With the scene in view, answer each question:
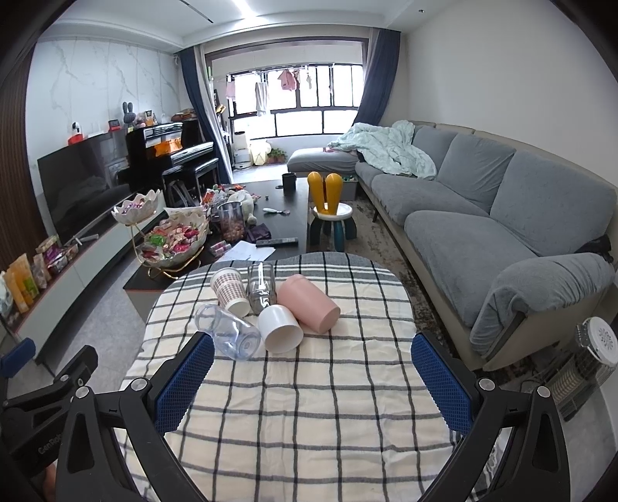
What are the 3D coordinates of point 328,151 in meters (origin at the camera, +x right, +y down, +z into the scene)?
(0.189, -1.330, 2.539)

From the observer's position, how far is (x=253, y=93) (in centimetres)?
347.1

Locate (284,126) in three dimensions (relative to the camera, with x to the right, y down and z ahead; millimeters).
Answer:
(-551, -2758, 4122)

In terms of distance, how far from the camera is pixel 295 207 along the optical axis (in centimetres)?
118.9

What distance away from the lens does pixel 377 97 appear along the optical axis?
2.577m

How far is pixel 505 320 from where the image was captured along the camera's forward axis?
1.432 ft

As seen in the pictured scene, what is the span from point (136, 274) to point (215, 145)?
9.264 ft

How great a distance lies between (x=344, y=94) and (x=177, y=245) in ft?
14.940

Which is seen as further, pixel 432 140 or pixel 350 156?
pixel 350 156

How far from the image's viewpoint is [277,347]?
1.244 feet

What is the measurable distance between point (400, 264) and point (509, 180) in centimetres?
88.0

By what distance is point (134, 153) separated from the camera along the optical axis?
1722mm

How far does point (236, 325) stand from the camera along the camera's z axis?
36.9cm

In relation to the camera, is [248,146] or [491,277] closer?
[491,277]

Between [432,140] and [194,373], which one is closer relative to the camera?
[194,373]

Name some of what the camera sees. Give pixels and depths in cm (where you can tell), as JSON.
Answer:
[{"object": "grey sofa", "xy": [483, 216], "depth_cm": 109.6}, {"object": "round table", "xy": [309, 425], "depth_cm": 28.2}, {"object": "heater", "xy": [587, 359]}, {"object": "clear plastic cup", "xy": [228, 330]}]

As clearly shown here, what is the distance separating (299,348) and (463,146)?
5.991 ft

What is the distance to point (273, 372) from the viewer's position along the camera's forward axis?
0.359 meters
